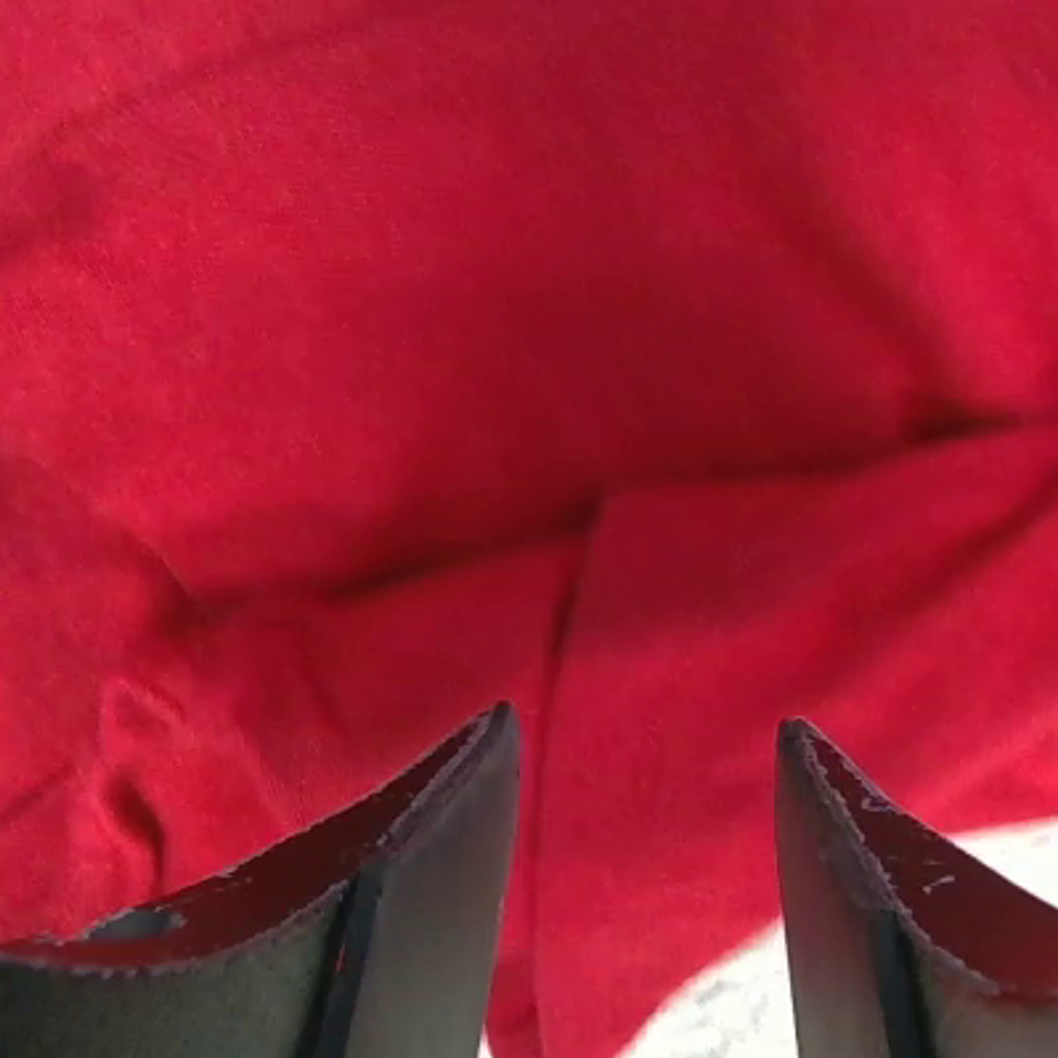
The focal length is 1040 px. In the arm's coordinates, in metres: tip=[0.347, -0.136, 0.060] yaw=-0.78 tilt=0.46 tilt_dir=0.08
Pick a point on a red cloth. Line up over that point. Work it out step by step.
Red cloth: pixel (674, 364)
Going straight down, the gripper lands at: (586, 613)
Offset right in the picture ≈ 0.017 m
Offset up in the picture ≈ 0.041 m
Picture right, in the arm's axes = (cos(yaw), sin(yaw)) = (cos(-0.78), sin(-0.78)) = (0.711, -0.703)
Picture up, in the arm's axes = (-sin(yaw), cos(yaw)) = (0.703, 0.711)
Move = offset right × picture right + offset up × picture up = 0.017 × (0.711, -0.703) + 0.041 × (0.703, 0.711) = (0.041, 0.017) m
Goal = tip + move = (0.347, -0.136) + (0.041, 0.017) = (0.388, -0.119) m
Length of the move = √(0.041² + 0.017²) = 0.044 m
Lined up before the move (within 0.02 m)? 0.044 ≥ 0.02, so no
